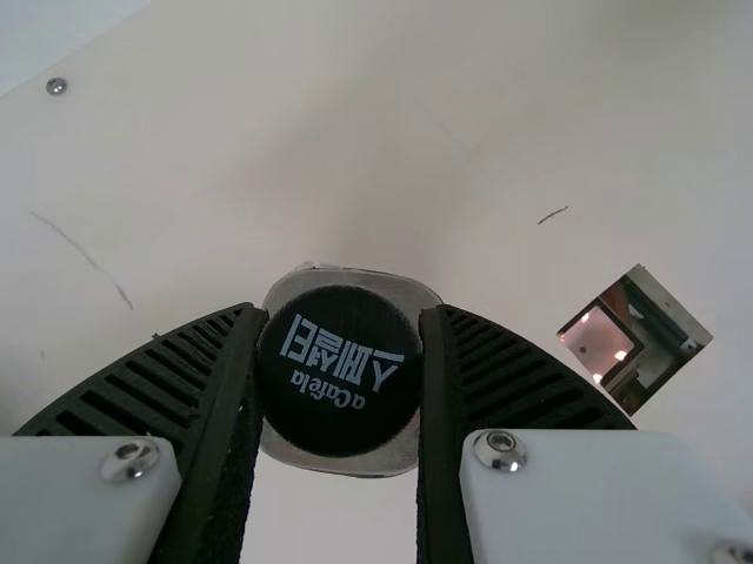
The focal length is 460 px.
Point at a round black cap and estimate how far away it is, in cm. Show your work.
Location: (338, 358)
Edge pixels: (338, 286), (338, 456)
Size in the image = 456 - 286 = 170 px
Physical size ~ 3.9 cm
Distance = focal length * physical size / size in the image = 460 * 3.9 / 170 = 10.6 cm
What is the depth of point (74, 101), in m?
0.33
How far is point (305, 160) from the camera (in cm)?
30.8
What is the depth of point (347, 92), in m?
0.32
